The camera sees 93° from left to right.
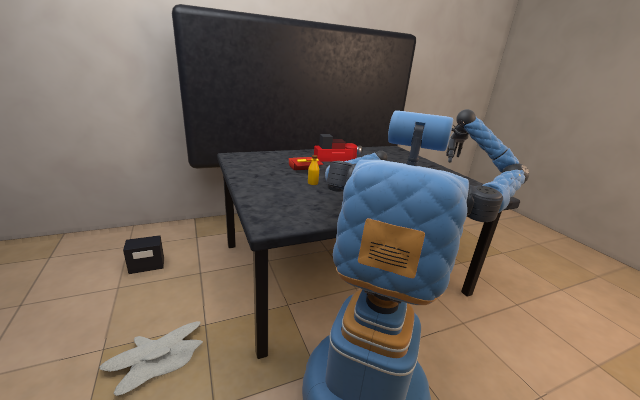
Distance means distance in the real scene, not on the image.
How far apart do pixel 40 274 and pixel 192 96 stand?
158.8 centimetres

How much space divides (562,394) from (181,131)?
9.882ft

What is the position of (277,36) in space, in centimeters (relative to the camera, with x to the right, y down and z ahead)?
(-31.4, -121.0, 226.8)

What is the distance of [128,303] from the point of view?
189.2 cm

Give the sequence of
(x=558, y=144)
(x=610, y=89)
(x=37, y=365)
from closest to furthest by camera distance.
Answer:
(x=37, y=365) → (x=610, y=89) → (x=558, y=144)

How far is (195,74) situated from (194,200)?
3.766ft

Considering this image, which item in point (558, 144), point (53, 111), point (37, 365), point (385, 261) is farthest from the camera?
point (558, 144)

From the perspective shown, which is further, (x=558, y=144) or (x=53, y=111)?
(x=558, y=144)

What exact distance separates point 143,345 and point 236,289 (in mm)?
617

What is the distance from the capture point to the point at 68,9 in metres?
1.997

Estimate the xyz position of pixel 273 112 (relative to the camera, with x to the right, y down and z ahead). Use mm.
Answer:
(-377, -709, 2484)

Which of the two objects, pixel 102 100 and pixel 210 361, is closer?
pixel 210 361

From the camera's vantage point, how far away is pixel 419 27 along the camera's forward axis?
9.833 ft

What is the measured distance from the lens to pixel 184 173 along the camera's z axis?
269.9cm

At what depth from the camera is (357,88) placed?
2682mm

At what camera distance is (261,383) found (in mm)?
1489

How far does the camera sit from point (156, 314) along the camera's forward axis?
1830 mm

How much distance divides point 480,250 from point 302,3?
2.337 metres

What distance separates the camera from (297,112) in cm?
256.1

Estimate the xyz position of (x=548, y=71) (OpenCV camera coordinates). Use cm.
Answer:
(231.7, -130.3, 310.7)

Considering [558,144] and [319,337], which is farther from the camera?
[558,144]

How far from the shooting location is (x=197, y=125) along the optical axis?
2.303 meters

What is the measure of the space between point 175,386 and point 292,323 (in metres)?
0.664
